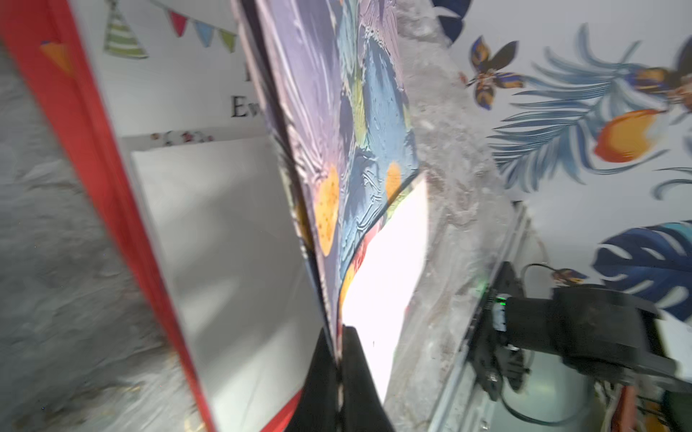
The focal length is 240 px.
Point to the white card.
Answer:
(180,89)

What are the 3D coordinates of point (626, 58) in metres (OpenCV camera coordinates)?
(0.456, -0.218, 0.385)

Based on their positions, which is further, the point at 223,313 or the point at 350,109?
the point at 223,313

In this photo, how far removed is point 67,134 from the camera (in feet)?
0.403

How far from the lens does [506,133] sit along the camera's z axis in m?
0.530

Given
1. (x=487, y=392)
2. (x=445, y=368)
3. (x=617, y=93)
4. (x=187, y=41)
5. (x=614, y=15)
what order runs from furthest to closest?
(x=617, y=93) > (x=614, y=15) > (x=487, y=392) > (x=445, y=368) > (x=187, y=41)

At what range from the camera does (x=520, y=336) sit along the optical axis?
1.045ft

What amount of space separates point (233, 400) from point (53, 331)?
93 millimetres

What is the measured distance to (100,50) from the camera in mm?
136

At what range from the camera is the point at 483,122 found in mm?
555

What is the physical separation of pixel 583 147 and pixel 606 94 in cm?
8.6

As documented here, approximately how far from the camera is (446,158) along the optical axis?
0.374m

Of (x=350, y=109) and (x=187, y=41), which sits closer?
(x=350, y=109)

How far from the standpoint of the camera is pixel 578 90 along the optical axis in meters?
0.433

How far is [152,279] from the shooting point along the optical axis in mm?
133

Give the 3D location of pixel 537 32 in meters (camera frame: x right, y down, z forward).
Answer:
(0.362, -0.295, 0.444)

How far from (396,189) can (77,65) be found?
21.8 centimetres

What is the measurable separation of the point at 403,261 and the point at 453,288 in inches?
4.65
